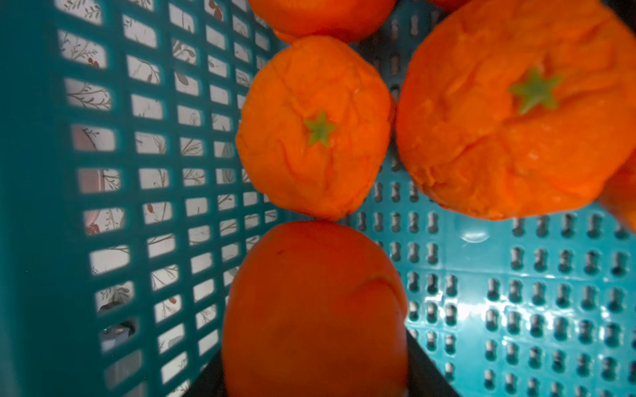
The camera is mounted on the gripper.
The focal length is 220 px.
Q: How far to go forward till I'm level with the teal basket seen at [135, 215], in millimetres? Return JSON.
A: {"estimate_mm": 6}
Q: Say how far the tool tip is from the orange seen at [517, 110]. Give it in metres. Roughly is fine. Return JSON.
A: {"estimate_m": 0.10}
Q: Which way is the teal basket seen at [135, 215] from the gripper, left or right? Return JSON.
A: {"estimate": "left"}
